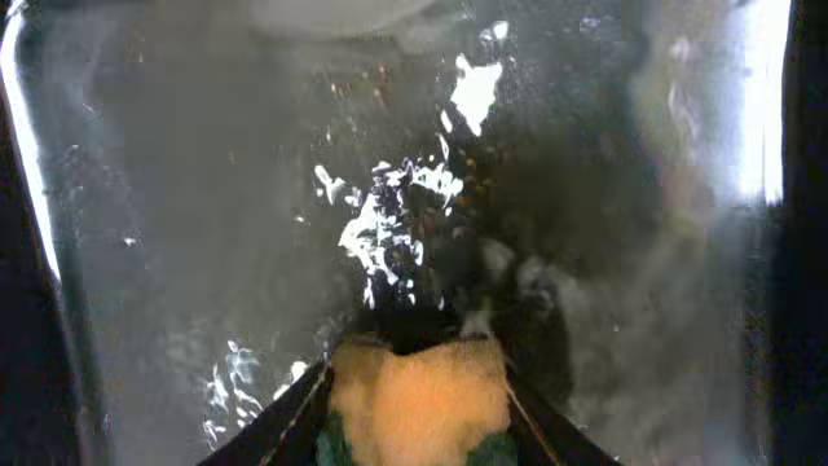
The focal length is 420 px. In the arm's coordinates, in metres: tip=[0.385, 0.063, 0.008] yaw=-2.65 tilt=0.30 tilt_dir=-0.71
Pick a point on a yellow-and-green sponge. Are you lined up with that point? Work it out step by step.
Yellow-and-green sponge: at (414, 396)
Where the gripper would land: (409, 385)
Error right in the image: about 0.002 m
Error up in the image: about 0.007 m (as if seen from straight overhead; perspective puts the point's pixel below the landing spot)
Image right, in the arm's axes = (cos(yaw), sin(yaw)) = (cos(-2.65), sin(-2.65)) = (-0.882, -0.472)
Image up, in the arm's axes = (-sin(yaw), cos(yaw)) = (0.472, -0.882)
Move = error right * image right + error up * image up = 0.002 * (-0.882, -0.472) + 0.007 * (0.472, -0.882) = (0.002, -0.007) m
Target = tip + move = (0.385, 0.063) + (0.002, -0.007) = (0.387, 0.056) m
Distance to move = sqrt(0.002^2 + (-0.007)^2) = 0.007 m
Lined up (within 0.02 m)? 0.007 < 0.02, so yes
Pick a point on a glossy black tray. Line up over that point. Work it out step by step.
Glossy black tray: at (194, 194)
Where the gripper would land: (409, 385)
Error right in the image: about -0.053 m
Error up in the image: about 0.042 m
Image right, in the arm's axes = (cos(yaw), sin(yaw)) = (cos(-2.65), sin(-2.65)) = (-0.882, -0.472)
Image up, in the arm's axes = (-sin(yaw), cos(yaw)) = (0.472, -0.882)
Move = error right * image right + error up * image up = -0.053 * (-0.882, -0.472) + 0.042 * (0.472, -0.882) = (0.067, -0.012) m
Target = tip + move = (0.385, 0.063) + (0.067, -0.012) = (0.452, 0.051) m
Distance to move = sqrt(0.067^2 + (-0.012)^2) = 0.068 m
Lined up already (within 0.02 m)? 0.068 >= 0.02, so no
